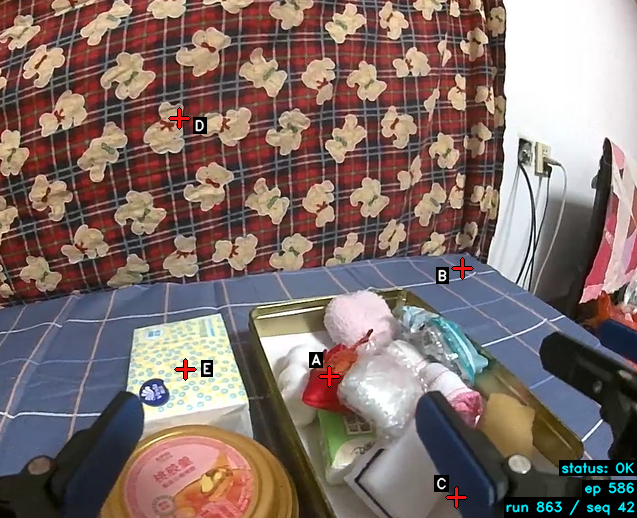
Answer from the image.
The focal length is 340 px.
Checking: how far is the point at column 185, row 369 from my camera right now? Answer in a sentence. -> Relative to the camera, the point at column 185, row 369 sits at a depth of 22.8 centimetres.
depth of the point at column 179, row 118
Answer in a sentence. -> Relative to the camera, the point at column 179, row 118 sits at a depth of 40.6 centimetres.
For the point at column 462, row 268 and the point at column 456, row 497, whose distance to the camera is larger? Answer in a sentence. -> From the camera's viewpoint, the farther of the point at column 462, row 268 and the point at column 456, row 497 is the point at column 462, row 268.
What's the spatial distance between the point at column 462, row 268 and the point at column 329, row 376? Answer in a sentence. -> The point at column 329, row 376 lies at a distance from the point at column 462, row 268 of about 50.4 centimetres.
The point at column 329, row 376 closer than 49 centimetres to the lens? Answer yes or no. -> yes
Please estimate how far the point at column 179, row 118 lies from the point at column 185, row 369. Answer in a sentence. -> The segment joining the point at column 179, row 118 and the point at column 185, row 369 has a length of 34.7 centimetres.
